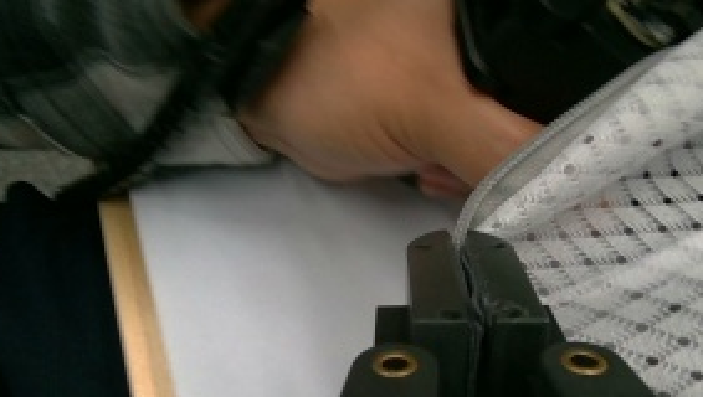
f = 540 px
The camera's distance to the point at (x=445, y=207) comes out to 21.9cm.
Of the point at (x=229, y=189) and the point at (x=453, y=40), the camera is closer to the point at (x=453, y=40).
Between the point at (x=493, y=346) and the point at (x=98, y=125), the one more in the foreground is the point at (x=493, y=346).
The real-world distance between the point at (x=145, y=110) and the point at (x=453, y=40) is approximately 12.5cm.
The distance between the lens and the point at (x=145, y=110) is 20.7cm.
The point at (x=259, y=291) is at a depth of 19.8cm.
